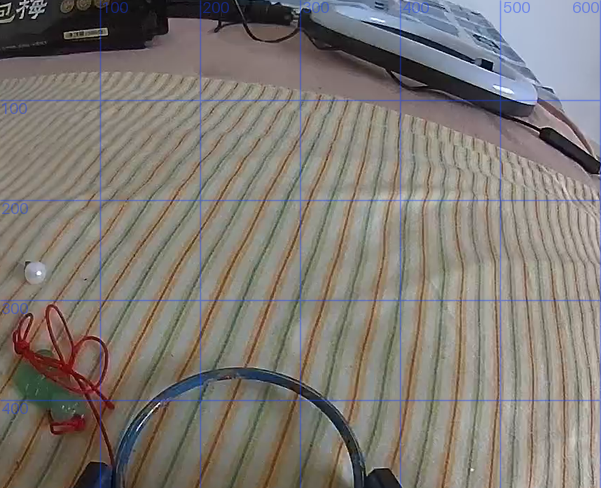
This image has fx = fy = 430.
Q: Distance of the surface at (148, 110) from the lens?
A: approx. 248 millimeters
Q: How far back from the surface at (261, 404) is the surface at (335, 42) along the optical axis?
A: approx. 248 millimeters
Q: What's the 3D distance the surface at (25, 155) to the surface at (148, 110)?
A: approx. 78 millimeters
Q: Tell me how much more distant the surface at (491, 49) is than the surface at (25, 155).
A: approx. 530 millimeters
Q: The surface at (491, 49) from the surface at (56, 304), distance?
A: approx. 867 millimeters
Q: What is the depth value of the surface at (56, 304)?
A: approx. 137 millimeters
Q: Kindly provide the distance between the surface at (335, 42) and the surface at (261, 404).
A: approx. 348 millimeters
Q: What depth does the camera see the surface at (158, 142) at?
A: approx. 220 millimeters
